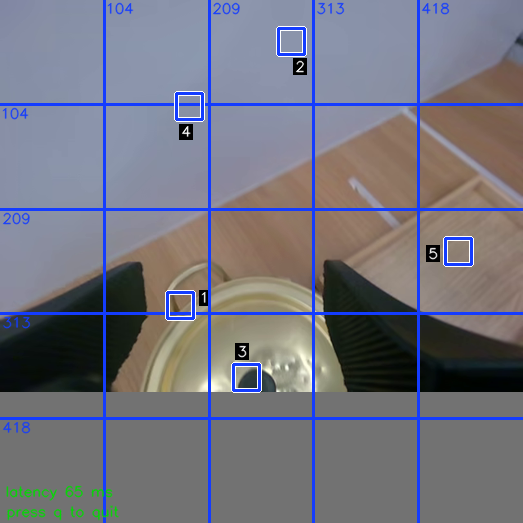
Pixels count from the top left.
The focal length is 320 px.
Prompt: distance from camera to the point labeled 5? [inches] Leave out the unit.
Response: 14

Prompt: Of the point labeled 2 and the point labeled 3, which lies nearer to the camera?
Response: point labeled 3

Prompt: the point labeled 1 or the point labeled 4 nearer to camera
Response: point labeled 4

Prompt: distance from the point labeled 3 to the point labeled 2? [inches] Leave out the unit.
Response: 10

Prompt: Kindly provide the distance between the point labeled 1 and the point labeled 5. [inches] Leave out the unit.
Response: 13

